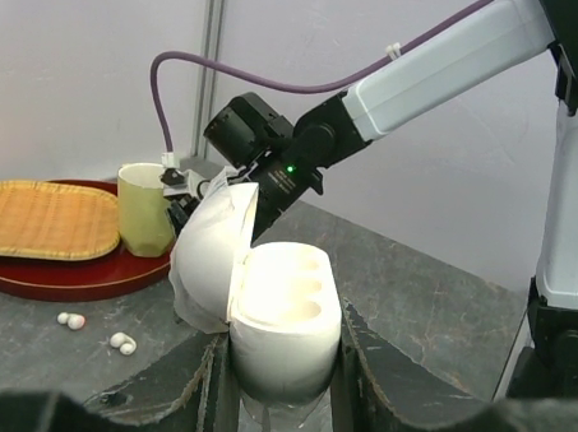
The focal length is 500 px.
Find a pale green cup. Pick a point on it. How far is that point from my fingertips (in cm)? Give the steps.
Where the fingertips would meet: at (287, 304), depth ~ 14.9 cm
Pale green cup: at (146, 227), depth ~ 64.5 cm
Forward = object depth - fingertip depth = 64.5 - 14.9 = 49.6 cm
Right of the fingertips ~ -18.8 cm
Down from the fingertips ~ -3.7 cm
Distance = sqrt(forward**2 + right**2 + down**2) = sqrt(49.6**2 + (-18.8)**2 + (-3.7)**2) = 53.2 cm
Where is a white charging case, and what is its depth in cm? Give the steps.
Position in the image: (269, 293)
Opposite edges: (193, 216), (330, 375)
Span in the image = sqrt((330 - 193)**2 + (375 - 216)**2) = 210 px
Real span ~ 5.4 cm
Depth = focal length * real span / span in the image = 500 * 5.4 / 210 = 12.9 cm
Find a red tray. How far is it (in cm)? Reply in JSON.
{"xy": [116, 274], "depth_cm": 63.3}
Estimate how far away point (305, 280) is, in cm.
12.2
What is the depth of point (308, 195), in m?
0.987
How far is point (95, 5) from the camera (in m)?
0.771
